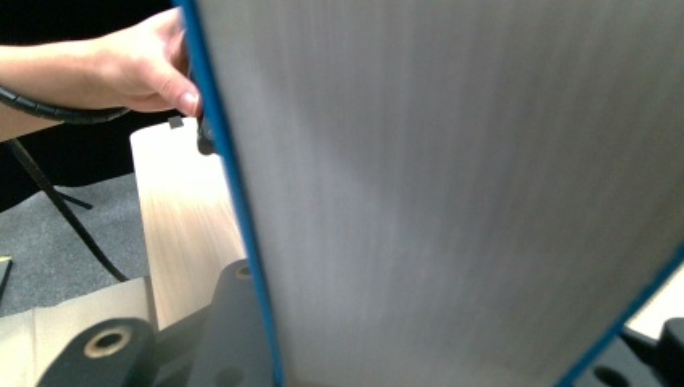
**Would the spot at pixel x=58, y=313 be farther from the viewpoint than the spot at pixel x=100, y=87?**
yes

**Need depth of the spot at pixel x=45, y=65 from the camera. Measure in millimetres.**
268 mm

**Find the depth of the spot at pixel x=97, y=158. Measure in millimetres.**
1158 mm

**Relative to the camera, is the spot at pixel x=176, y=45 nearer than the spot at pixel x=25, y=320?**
yes

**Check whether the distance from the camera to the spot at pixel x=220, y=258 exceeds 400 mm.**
no

